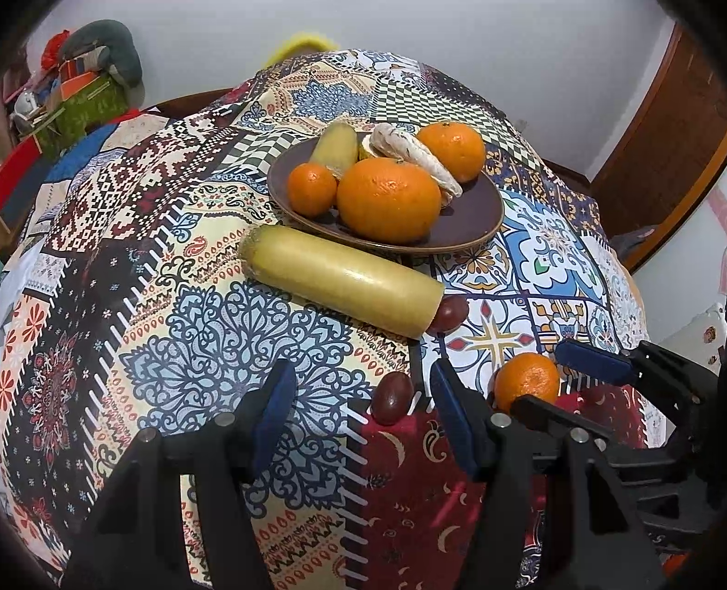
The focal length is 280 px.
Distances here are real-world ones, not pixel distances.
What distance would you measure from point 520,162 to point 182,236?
1.374 ft

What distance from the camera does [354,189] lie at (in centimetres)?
14.8

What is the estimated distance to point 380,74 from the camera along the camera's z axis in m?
0.397

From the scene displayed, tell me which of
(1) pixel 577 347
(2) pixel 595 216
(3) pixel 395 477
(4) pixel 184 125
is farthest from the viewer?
(2) pixel 595 216

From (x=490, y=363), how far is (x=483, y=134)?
32.6cm

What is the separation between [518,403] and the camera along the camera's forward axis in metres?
0.110

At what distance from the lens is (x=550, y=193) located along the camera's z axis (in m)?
0.287

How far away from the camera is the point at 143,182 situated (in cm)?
17.5

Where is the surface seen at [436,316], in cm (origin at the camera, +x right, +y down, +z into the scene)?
(4.1, 1.2, 15.5)

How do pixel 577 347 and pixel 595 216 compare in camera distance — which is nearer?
pixel 577 347

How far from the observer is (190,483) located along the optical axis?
0.294ft

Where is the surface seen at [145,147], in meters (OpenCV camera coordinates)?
(-0.222, -0.149, 0.195)

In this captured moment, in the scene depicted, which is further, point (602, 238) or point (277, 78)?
point (277, 78)

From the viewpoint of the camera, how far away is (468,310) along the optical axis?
160mm

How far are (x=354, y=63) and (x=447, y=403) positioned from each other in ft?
1.799

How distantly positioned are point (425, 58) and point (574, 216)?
4.171 feet

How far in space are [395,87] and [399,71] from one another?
0.070 metres

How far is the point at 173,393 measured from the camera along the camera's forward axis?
112 mm

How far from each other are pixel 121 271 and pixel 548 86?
194.0cm

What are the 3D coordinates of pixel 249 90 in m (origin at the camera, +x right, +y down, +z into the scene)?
(-0.214, -0.380, 0.393)

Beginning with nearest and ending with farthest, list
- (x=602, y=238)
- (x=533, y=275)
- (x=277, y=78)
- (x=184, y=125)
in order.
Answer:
(x=533, y=275), (x=184, y=125), (x=602, y=238), (x=277, y=78)

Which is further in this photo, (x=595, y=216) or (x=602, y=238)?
(x=595, y=216)

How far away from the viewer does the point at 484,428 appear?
73 mm
